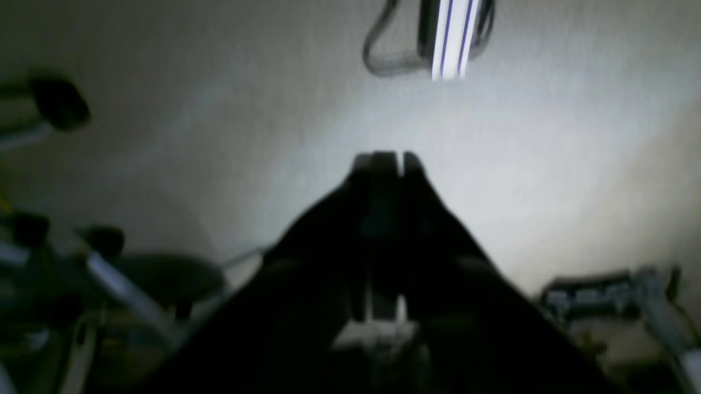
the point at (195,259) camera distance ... 106 centimetres
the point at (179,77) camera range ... 69 centimetres
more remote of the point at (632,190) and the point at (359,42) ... the point at (632,190)
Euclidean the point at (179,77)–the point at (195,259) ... 54 centimetres
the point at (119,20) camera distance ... 62 centimetres
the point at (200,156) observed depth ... 81 centimetres
